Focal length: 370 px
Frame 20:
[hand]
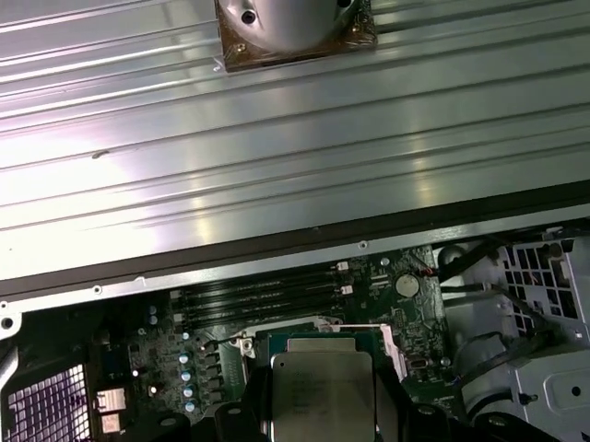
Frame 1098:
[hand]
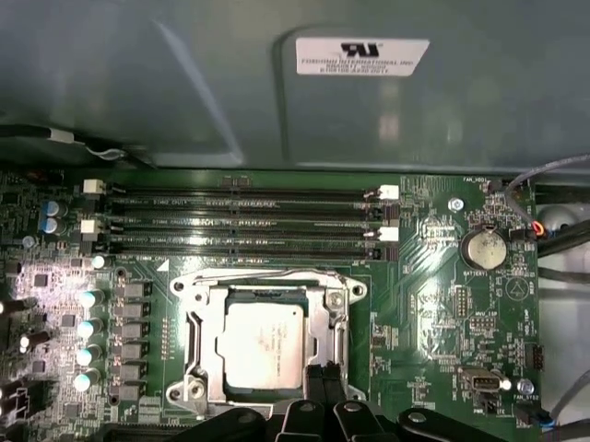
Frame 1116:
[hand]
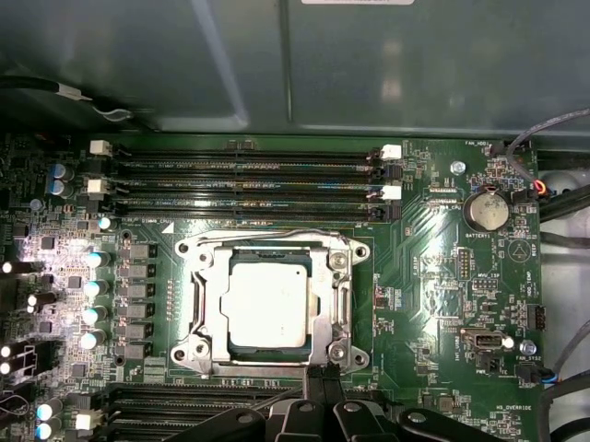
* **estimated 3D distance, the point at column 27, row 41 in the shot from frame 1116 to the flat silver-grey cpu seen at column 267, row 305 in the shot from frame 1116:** 14 centimeters
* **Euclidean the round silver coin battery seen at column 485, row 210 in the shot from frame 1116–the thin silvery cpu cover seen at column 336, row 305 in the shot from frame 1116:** 9 centimeters
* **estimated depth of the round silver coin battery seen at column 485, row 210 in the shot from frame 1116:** 19 centimeters
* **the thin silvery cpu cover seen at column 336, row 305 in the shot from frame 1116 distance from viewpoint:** 19 centimeters
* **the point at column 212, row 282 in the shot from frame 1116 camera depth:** 19 centimeters
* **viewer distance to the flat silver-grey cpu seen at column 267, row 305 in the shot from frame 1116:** 18 centimeters
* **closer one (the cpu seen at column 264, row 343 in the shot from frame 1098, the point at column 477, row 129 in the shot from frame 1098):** the point at column 477, row 129 in the shot from frame 1098
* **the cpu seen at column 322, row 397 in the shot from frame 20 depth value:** 15 centimeters
